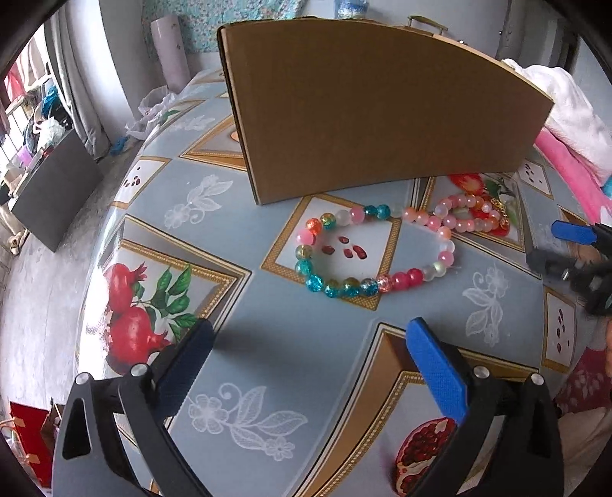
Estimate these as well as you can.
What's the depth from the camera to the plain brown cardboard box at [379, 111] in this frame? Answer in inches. Looks like 4.2 in.
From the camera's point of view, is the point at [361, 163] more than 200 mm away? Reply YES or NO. NO.
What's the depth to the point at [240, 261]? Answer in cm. The point at [240, 261] sits about 13.5 cm away.
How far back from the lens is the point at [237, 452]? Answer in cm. It's roughly 8.3 cm from the lens.
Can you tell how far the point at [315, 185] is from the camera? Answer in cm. Looks like 15.0 cm.
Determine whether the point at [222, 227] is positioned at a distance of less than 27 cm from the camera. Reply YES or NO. YES.
